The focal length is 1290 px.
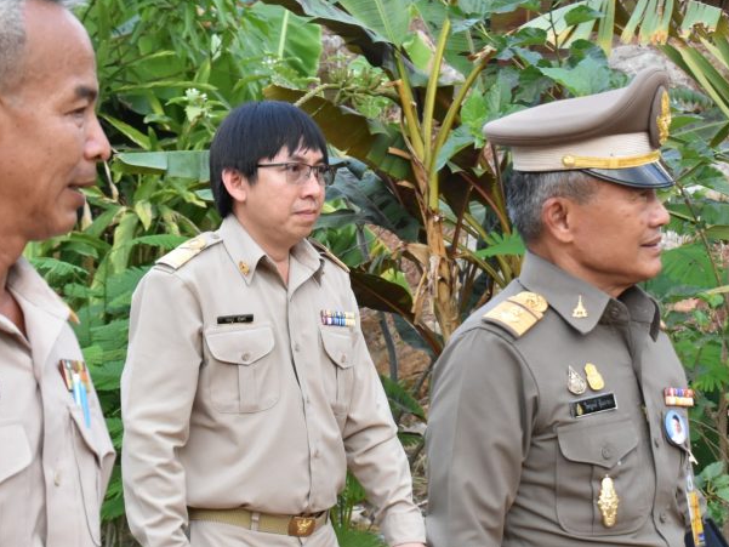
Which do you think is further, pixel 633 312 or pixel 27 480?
pixel 633 312

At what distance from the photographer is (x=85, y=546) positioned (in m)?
1.75

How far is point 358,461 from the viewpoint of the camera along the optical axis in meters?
3.62

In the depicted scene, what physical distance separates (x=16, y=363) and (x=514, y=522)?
1057 mm

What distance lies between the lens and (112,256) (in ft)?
19.4

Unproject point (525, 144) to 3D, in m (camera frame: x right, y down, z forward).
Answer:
(0.33, -0.26, 2.60)

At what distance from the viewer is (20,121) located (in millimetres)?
1659

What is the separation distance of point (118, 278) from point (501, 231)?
1.70 metres

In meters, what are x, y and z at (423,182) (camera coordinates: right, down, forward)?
(0.24, -0.37, 5.28)

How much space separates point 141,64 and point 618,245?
498 centimetres

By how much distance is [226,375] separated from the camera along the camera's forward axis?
3.36m

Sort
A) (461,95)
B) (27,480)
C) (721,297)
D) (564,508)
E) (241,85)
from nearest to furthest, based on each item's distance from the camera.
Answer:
(27,480) → (564,508) → (721,297) → (461,95) → (241,85)

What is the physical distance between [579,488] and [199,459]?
1.26m

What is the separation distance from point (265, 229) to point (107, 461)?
1739 mm

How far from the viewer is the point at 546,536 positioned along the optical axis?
2.38 m

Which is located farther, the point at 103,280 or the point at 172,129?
the point at 172,129

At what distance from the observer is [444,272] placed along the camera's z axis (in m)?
5.40

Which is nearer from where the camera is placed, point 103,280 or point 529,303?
point 529,303

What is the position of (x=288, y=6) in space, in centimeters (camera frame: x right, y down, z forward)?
(-36, -125, 606)

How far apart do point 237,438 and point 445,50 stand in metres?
2.80

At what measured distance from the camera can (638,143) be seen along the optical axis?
257cm

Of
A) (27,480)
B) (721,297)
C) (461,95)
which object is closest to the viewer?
(27,480)

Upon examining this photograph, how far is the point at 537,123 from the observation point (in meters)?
2.56
